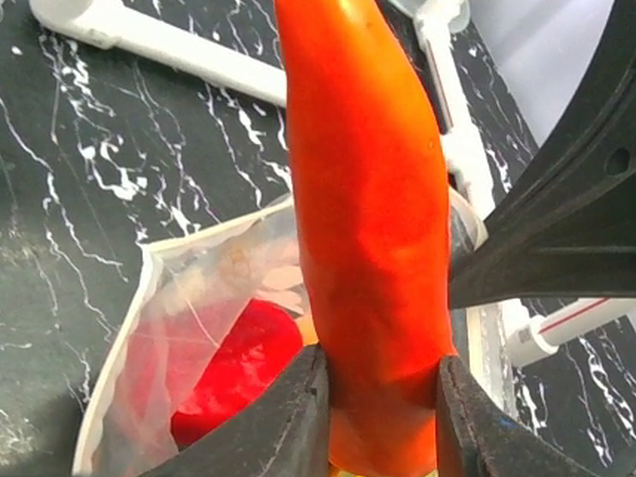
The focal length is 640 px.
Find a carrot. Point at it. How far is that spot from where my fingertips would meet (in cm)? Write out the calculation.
Where the fingertips would meet: at (382, 368), depth ~ 14.9 cm
Carrot: at (363, 130), depth ~ 9.0 cm
Ahead = object depth - fingertip depth = 9.0 - 14.9 = -5.9 cm
Right of the fingertips ~ -0.2 cm
Down from the fingertips ~ -4.0 cm
Total distance = sqrt(ahead**2 + right**2 + down**2) = sqrt((-5.9)**2 + (-0.2)**2 + (-4.0)**2) = 7.1 cm
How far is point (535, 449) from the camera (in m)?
0.089
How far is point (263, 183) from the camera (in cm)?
46.2
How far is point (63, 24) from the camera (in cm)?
39.0
